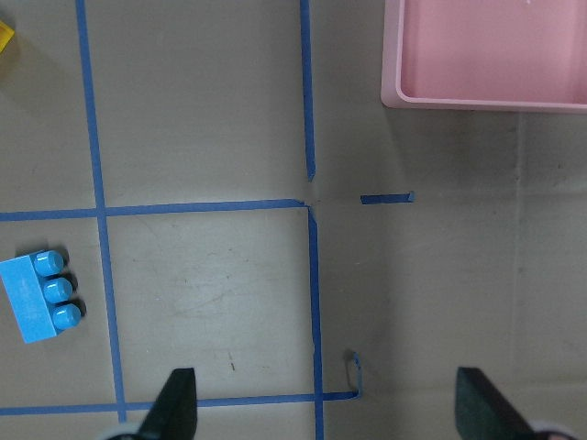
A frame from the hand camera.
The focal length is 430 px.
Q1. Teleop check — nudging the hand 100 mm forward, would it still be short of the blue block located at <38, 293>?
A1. yes

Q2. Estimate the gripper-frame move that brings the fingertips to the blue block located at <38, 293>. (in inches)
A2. left 11.7 in, down 2.2 in, forward 11.8 in

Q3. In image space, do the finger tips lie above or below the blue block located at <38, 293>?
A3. below

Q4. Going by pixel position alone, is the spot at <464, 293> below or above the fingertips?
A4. above

